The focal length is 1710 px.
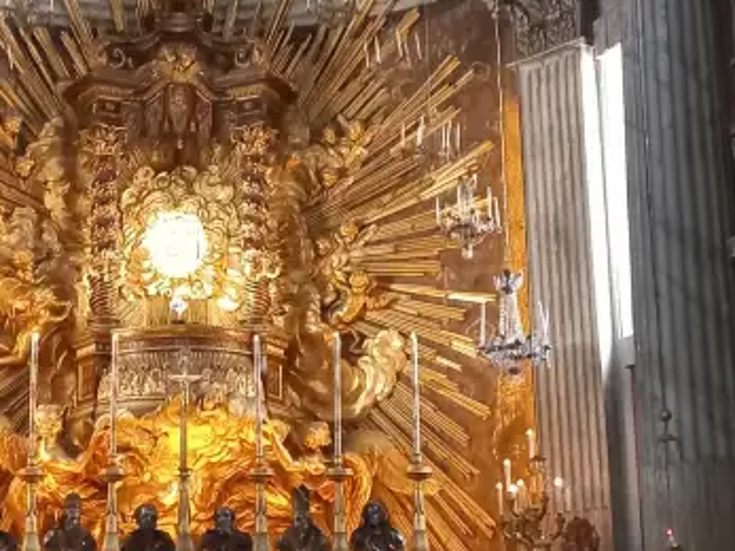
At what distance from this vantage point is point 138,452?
14389mm

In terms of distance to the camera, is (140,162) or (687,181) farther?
(140,162)

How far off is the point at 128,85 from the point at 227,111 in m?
0.95

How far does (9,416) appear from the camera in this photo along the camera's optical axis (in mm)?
14927

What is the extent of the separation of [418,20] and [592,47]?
7.31 feet

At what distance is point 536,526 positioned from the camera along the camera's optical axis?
43.2ft

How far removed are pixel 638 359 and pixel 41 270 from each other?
5771 mm

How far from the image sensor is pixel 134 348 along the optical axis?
14550 mm

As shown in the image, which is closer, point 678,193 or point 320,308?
point 678,193

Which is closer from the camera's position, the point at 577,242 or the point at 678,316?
the point at 678,316

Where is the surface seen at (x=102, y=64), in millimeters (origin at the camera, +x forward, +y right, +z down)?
(15898, -2476, -1982)

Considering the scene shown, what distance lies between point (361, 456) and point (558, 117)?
335 centimetres

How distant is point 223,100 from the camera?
52.0 feet

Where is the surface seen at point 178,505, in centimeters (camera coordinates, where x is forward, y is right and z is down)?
(1374, -152, 186)

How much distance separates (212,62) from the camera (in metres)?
16.0

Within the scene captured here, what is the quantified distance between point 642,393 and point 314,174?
4907mm

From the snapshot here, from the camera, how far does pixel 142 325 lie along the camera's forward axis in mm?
14684

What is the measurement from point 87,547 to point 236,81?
15.3ft

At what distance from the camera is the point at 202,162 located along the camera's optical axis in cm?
1562

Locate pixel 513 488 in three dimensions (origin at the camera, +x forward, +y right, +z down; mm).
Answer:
(14021, 1158, 1712)

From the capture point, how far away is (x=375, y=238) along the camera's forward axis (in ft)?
52.0
